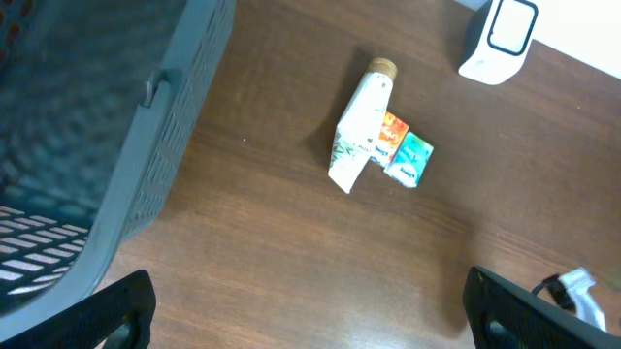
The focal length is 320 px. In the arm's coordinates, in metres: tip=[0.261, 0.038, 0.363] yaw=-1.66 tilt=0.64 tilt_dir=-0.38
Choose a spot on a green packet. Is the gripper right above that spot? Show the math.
Green packet: pixel (404, 170)
Spot straight below the gripper: (257, 236)
Offset right in the picture ≈ 0.220 m
Offset up in the picture ≈ 0.102 m
Picture right, in the arm's axes = (cos(yaw), sin(yaw)) = (cos(-1.66), sin(-1.66)) = (-0.089, -0.996)
Picture up, in the arm's axes = (-sin(yaw), cos(yaw)) = (0.996, -0.089)
Move = offset right * picture right + offset up * picture up = 0.220 * (-0.089, -0.996) + 0.102 * (0.996, -0.089) = (0.082, -0.228) m
New position = tip + move = (0.261, 0.038) + (0.082, -0.228) = (0.343, -0.190) m
Length of the move = sqrt(0.082^2 + (-0.228)^2) = 0.242 m
Lined up (within 0.02 m)? 0.242 >= 0.02, so no
